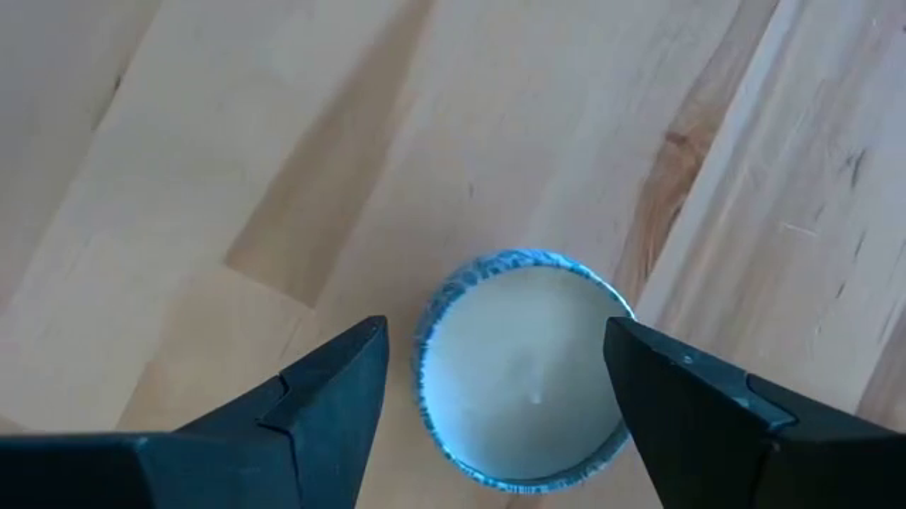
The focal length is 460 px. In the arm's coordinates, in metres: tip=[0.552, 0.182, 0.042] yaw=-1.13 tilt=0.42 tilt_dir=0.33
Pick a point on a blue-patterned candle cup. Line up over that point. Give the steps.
Blue-patterned candle cup: at (514, 390)
Where the gripper would land: (505, 331)
Offset right in the picture ≈ 0.003 m
Offset up in the picture ≈ -0.016 m
Picture right, in the arm's axes = (cos(yaw), sin(yaw)) = (cos(-1.13), sin(-1.13)) = (0.427, -0.904)
Picture up, in the arm's axes = (-sin(yaw), cos(yaw)) = (0.904, 0.427)
Move = offset right × picture right + offset up × picture up = 0.003 × (0.427, -0.904) + (-0.016) × (0.904, 0.427) = (-0.013, -0.010) m
Goal = tip + move = (0.552, 0.182) + (-0.013, -0.010) = (0.539, 0.172) m
Length of the move = √((-0.013)² + (-0.010)²) = 0.016 m
Lined up before the move (within 0.02 m)? 0.016 < 0.02, so yes
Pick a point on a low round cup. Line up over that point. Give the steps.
Low round cup: at (486, 267)
Where the gripper would land: (505, 331)
Offset right in the picture ≈ -0.005 m
Offset up in the picture ≈ 0.016 m
Picture right, in the arm's axes = (cos(yaw), sin(yaw)) = (cos(-1.13), sin(-1.13)) = (0.427, -0.904)
Picture up, in the arm's axes = (-sin(yaw), cos(yaw)) = (0.904, 0.427)
Move = offset right × picture right + offset up × picture up = -0.005 × (0.427, -0.904) + 0.016 × (0.904, 0.427) = (0.012, 0.011) m
Goal = tip + move = (0.552, 0.182) + (0.012, 0.011) = (0.564, 0.193) m
Length of the move = √(0.012² + 0.011²) = 0.016 m
Lined up before the move (within 0.02 m)? 0.016 < 0.02, so yes
